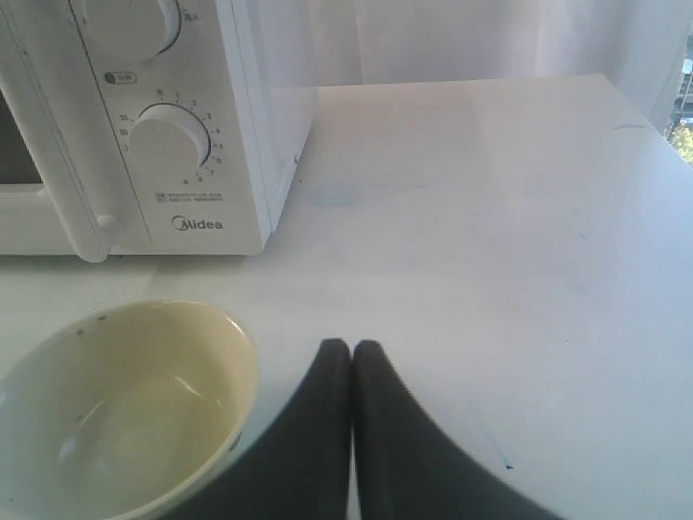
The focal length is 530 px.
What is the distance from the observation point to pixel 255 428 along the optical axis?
0.932 feet

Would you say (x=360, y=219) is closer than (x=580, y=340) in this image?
No

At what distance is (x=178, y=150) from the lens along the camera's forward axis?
32.1cm

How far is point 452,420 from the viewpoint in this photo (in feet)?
0.918

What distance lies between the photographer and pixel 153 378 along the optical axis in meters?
0.301

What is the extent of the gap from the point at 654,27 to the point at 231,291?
63.5 cm

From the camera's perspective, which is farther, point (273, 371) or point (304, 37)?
point (304, 37)

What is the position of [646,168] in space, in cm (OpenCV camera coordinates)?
(27.0, -6.1, 48.2)

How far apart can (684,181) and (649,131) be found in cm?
10.4

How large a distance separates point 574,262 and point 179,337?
10.61 inches

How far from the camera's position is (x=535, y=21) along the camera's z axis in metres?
0.697

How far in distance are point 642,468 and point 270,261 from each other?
265 mm

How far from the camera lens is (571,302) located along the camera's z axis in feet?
1.137

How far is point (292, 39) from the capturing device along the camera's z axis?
0.482 meters

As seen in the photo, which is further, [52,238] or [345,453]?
[52,238]

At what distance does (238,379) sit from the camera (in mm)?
265

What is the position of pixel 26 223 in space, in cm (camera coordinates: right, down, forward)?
(-23.1, -0.9, 39.1)

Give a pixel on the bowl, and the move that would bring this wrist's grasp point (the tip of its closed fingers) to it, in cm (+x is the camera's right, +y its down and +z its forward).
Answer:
(120, 406), offset (-12.3, 5.8, 17.0)
